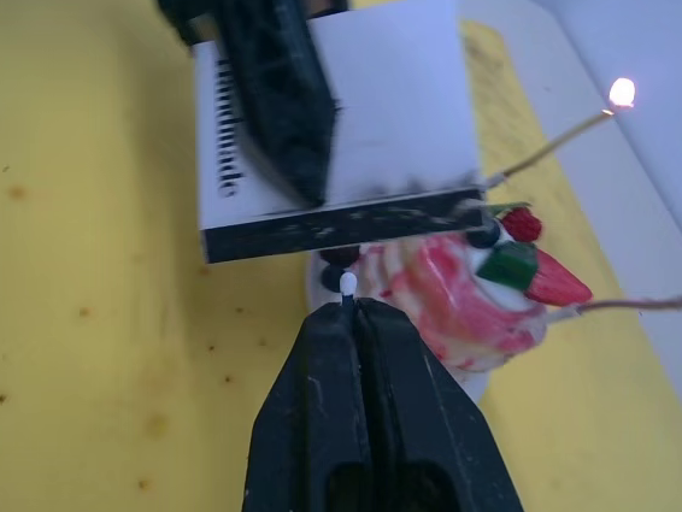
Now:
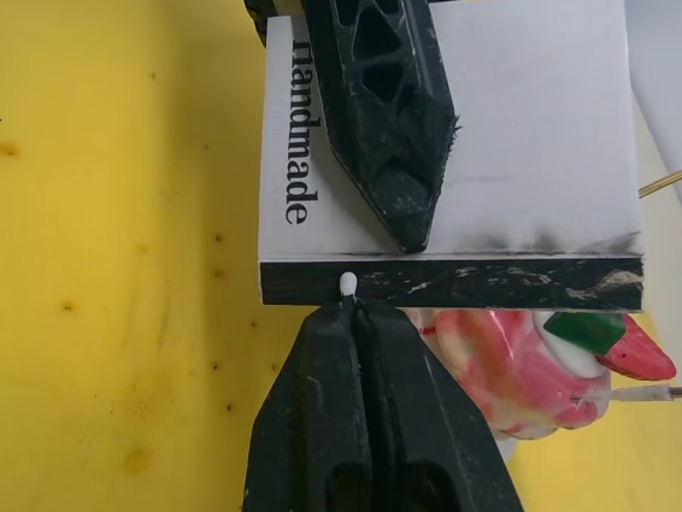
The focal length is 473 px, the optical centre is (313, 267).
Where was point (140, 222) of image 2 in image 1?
[132, 237]
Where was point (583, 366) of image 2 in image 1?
[513, 302]
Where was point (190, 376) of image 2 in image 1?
[191, 357]
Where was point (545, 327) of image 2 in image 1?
[476, 274]
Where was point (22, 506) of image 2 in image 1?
[70, 469]
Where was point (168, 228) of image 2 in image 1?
[156, 239]
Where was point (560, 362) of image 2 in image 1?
[493, 300]
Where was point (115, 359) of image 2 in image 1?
[127, 350]
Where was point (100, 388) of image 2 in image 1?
[118, 374]
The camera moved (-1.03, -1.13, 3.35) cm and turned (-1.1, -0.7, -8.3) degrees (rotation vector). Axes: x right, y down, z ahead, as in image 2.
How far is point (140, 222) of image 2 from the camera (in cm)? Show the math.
In image 1: (132, 237)
Lens distortion: small
With the camera's turn undone = (132, 237) rotated by (1.1, 0.7, 8.3) degrees = (145, 203)
Shift in y = 203 - 222 = -19 px
Pixels from centre = 203 - 267 = -64 px
Depth = (focal length * move down - pixels from centre * move ahead) / shift = (473 * (-1.13) - (-64) * 3.35) / (-19) = (-534.49 - (-214.4)) / (-19) = -320.09 / (-19) = 16.8 cm
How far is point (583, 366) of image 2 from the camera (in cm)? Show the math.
In image 1: (513, 302)
Lens distortion: small
With the camera's turn undone = (513, 302) rotated by (1.1, 0.7, 8.3) degrees = (513, 322)
Shift in x = 513 - 583 = -70 px
Pixels from centre = 513 - 313 = 200 px
Depth = (focal length * move right - pixels from centre * move ahead) / shift = (473 * (-1.03) - 200 * 3.35) / (-70) = (-487.19 - 670) / (-70) = -1157.19 / (-70) = 16.5 cm
